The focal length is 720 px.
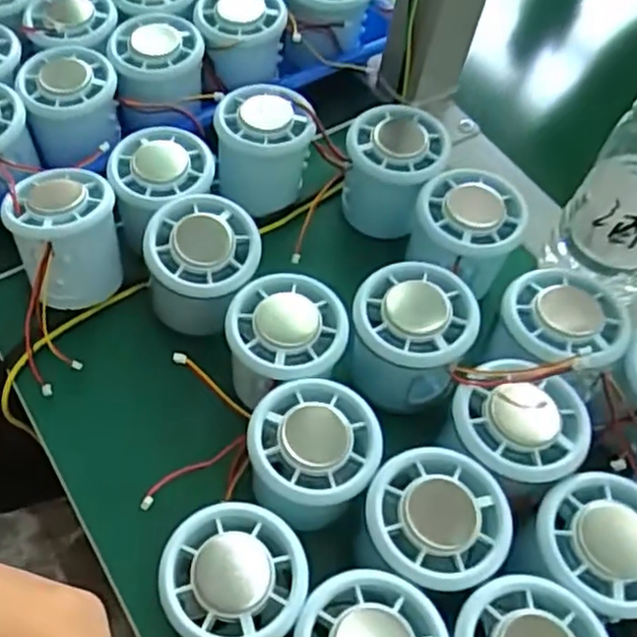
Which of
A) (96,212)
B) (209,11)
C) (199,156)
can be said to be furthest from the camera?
(209,11)

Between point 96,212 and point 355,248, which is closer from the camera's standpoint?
point 96,212

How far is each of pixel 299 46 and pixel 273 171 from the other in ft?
0.368

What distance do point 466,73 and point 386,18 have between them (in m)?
0.708

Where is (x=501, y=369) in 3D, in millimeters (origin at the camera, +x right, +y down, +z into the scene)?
(79, 23, 329)

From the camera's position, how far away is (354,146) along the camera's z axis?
0.401 m

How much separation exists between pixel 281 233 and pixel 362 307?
4.00 inches

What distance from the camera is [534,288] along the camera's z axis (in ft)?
1.177

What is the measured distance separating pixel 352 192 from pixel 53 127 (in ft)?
0.576

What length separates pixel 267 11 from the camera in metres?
0.445

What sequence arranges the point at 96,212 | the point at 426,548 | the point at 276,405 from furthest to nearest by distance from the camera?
the point at 96,212 → the point at 276,405 → the point at 426,548

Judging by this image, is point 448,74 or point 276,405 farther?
point 448,74

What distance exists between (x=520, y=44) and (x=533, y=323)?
33.60 inches

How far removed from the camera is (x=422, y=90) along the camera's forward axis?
0.480 metres

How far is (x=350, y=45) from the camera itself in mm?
487

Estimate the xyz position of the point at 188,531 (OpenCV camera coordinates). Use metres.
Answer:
(-0.053, 0.085, 0.282)

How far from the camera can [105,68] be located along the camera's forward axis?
412 millimetres

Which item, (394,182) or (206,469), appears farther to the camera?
(394,182)

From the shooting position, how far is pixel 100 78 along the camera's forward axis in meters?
0.414

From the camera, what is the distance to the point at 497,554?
289 mm

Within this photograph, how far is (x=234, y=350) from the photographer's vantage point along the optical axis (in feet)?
1.091

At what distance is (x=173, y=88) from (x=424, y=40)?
0.153 meters

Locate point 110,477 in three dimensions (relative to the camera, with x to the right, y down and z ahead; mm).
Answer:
(-104, 79, 348)
